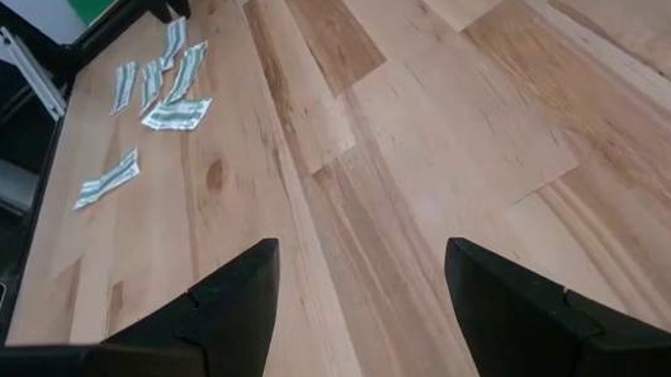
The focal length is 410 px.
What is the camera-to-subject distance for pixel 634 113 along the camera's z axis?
0.578ft

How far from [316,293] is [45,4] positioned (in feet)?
11.408

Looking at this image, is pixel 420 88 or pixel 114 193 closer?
pixel 420 88

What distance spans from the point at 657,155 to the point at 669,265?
0.046 m

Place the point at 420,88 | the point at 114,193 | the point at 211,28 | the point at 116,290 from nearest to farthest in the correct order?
the point at 420,88, the point at 116,290, the point at 114,193, the point at 211,28

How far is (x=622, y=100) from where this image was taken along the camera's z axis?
0.182 meters

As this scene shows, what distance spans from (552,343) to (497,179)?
0.139 m

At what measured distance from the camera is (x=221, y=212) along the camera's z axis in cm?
28.9

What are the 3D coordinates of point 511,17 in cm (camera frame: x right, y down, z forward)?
(10.2, -9.9, 23.7)

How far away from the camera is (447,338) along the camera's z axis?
172 millimetres

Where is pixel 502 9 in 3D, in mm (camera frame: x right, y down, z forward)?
(100, -107, 244)

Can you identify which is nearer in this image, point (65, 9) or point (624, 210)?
point (624, 210)

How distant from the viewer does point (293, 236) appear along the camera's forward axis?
24.4cm

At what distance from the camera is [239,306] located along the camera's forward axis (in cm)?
7.2

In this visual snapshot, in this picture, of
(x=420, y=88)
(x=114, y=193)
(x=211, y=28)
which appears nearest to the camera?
(x=420, y=88)

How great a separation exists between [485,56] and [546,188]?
9.3 cm

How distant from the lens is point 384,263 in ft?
0.667

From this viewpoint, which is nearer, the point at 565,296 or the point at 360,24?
the point at 565,296

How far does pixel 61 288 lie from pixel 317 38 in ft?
1.006

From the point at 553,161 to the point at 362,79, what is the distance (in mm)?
139

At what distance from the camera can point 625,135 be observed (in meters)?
0.174

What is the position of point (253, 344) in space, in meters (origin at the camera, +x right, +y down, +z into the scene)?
(-0.016, 0.031, 0.081)

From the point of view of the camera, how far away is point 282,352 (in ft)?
0.687
